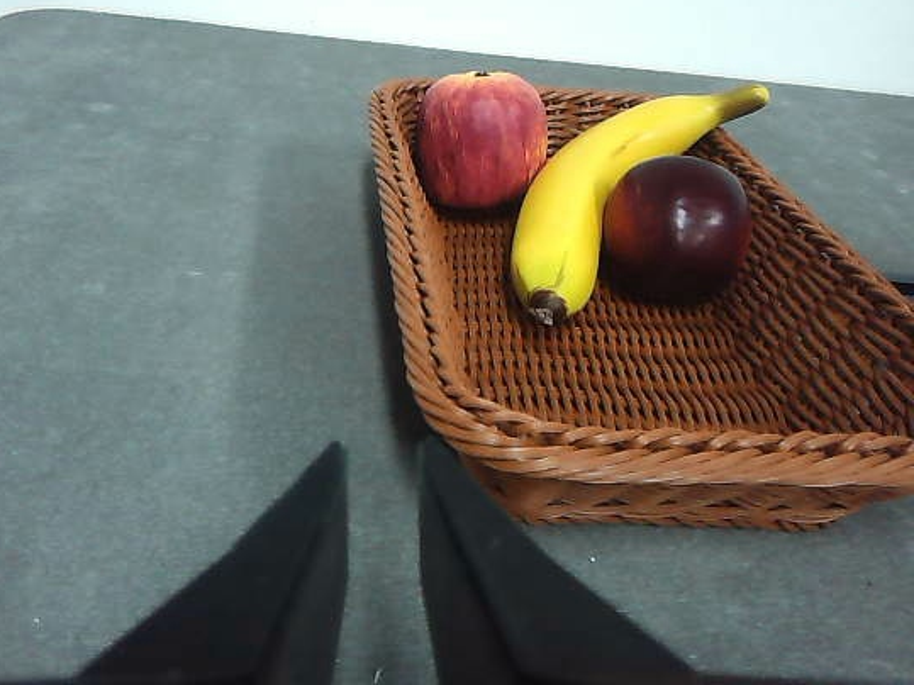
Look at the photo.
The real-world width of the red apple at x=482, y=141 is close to 6.6 centimeters.
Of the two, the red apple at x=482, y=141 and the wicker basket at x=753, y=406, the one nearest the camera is the wicker basket.
